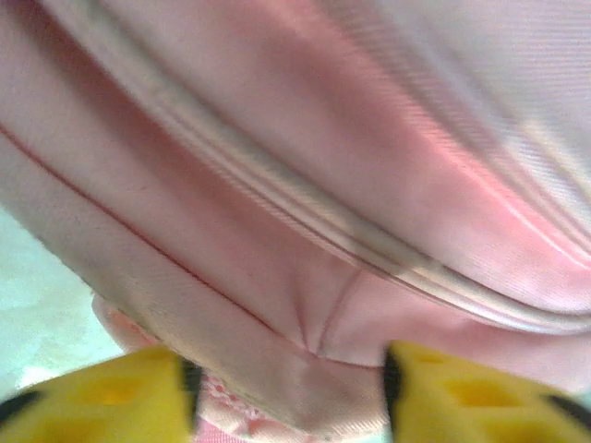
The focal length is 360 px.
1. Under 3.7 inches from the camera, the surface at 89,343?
No
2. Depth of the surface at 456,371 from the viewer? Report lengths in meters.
0.073
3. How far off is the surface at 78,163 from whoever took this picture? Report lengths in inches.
3.1
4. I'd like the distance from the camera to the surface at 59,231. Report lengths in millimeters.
79
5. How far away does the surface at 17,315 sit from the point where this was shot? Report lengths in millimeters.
136
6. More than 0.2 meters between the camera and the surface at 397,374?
No
